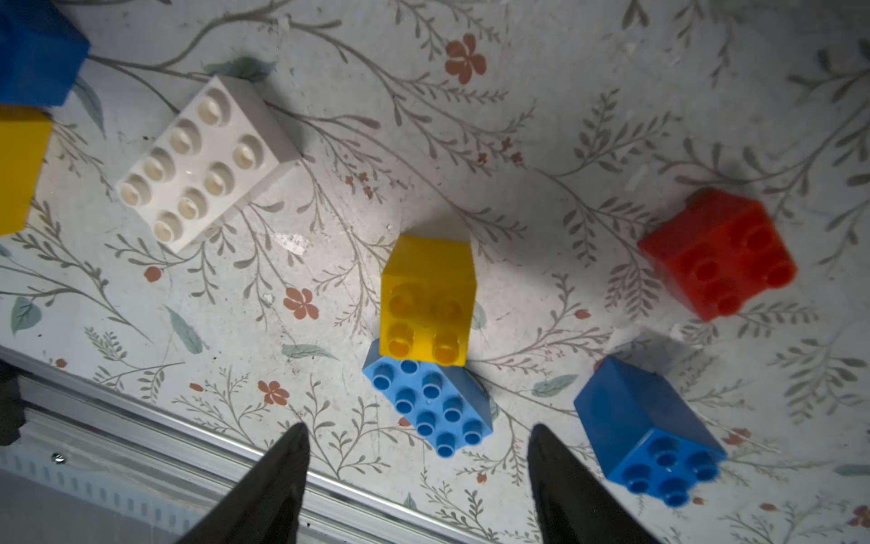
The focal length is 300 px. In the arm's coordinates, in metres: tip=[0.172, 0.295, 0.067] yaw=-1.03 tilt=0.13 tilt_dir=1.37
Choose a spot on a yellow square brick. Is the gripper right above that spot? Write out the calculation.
Yellow square brick: pixel (426, 302)
Spot straight below the gripper: (436, 328)
Error right in the picture ~ -0.001 m
Error up in the picture ~ 0.035 m
Picture right, in the arm's axes = (cos(yaw), sin(yaw)) = (cos(-1.03), sin(-1.03)) = (0.515, -0.857)
Picture up, in the arm's axes = (-sin(yaw), cos(yaw)) = (0.857, 0.515)
Move = error right * picture right + error up * picture up = -0.001 * (0.515, -0.857) + 0.035 * (0.857, 0.515) = (0.029, 0.019) m
Target = tip + move = (0.172, 0.295) + (0.029, 0.019) = (0.201, 0.314) m
Distance to move = sqrt(0.029**2 + 0.019**2) = 0.035 m
Lined up (within 0.02 m)? 0.035 >= 0.02, so no
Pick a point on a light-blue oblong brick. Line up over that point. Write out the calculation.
Light-blue oblong brick: pixel (431, 405)
Spot straight below the gripper: (436, 328)
Error right in the picture ~ -0.001 m
Error up in the picture ~ -0.029 m
Picture right, in the arm's axes = (cos(yaw), sin(yaw)) = (cos(-1.03), sin(-1.03)) = (0.515, -0.857)
Picture up, in the arm's axes = (-sin(yaw), cos(yaw)) = (0.857, 0.515)
Move = error right * picture right + error up * picture up = -0.001 * (0.515, -0.857) + (-0.029) * (0.857, 0.515) = (-0.025, -0.014) m
Target = tip + move = (0.172, 0.295) + (-0.025, -0.014) = (0.147, 0.281) m
Distance to move = sqrt((-0.025)**2 + (-0.014)**2) = 0.029 m
Lined up before the move (within 0.02 m)? 0.029 >= 0.02, so no
